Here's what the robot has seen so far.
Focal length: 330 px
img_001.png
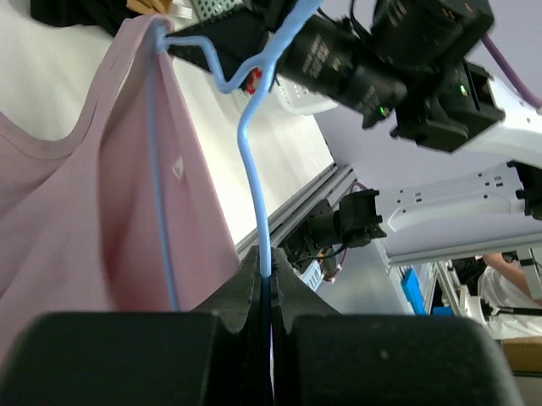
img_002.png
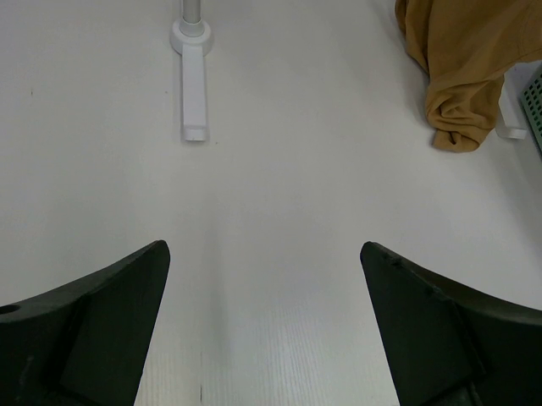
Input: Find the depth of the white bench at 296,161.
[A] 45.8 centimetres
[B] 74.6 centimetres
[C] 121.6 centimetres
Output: [A] 45.8 centimetres
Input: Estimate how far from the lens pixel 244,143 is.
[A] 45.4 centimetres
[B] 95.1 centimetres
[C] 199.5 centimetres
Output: [A] 45.4 centimetres
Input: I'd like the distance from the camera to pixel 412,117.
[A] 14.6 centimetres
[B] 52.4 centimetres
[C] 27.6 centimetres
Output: [B] 52.4 centimetres
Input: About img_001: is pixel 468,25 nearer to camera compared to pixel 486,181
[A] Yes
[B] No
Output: [A] Yes
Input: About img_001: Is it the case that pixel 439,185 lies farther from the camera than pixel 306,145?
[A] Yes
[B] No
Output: [B] No
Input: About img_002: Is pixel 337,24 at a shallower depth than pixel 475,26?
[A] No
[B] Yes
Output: [A] No
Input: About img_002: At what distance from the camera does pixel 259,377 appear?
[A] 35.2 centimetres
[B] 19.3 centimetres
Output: [A] 35.2 centimetres
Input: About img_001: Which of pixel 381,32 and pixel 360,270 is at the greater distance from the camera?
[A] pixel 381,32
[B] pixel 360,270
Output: [B] pixel 360,270
